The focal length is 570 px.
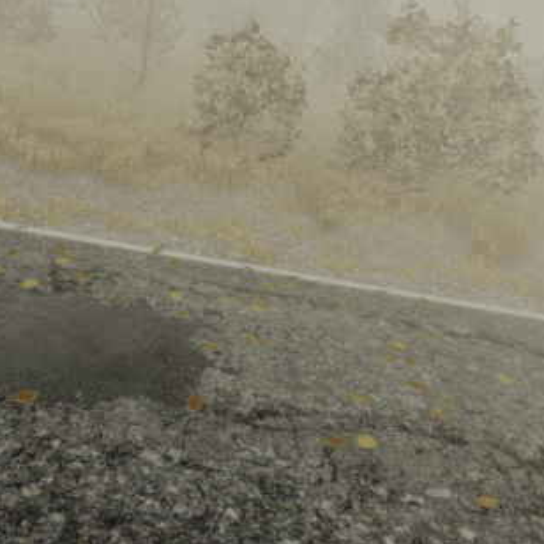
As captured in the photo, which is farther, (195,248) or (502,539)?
(195,248)

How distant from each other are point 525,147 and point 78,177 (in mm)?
7398

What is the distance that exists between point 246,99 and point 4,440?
24.4ft

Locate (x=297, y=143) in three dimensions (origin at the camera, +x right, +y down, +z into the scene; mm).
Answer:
(461, -2501, 10744)

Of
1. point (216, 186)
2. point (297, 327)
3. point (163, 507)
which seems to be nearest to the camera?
point (163, 507)

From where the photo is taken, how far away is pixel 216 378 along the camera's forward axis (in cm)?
428

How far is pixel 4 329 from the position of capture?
4.15 m

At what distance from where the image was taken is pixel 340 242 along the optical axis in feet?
24.7

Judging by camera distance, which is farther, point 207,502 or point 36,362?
point 36,362

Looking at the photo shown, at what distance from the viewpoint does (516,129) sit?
995 cm

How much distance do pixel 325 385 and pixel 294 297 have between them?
1.38 metres

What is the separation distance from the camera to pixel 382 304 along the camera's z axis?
6.12 meters

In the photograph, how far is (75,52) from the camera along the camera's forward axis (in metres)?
15.6

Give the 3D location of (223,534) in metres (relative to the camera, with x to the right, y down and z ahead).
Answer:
(-0.28, 1.36, 3.18)

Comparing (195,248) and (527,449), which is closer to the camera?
(527,449)

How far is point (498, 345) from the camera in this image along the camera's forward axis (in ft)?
19.3

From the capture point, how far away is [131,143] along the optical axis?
845 cm

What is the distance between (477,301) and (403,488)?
3.80 metres

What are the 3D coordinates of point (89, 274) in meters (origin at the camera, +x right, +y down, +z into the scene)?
(-1.70, 0.01, 5.11)

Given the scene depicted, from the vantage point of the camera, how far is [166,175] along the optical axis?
26.5 ft

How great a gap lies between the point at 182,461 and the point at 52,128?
7519 mm

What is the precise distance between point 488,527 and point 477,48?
26.3 ft

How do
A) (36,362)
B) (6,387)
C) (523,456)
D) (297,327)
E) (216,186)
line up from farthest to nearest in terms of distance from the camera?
(216,186), (297,327), (523,456), (36,362), (6,387)
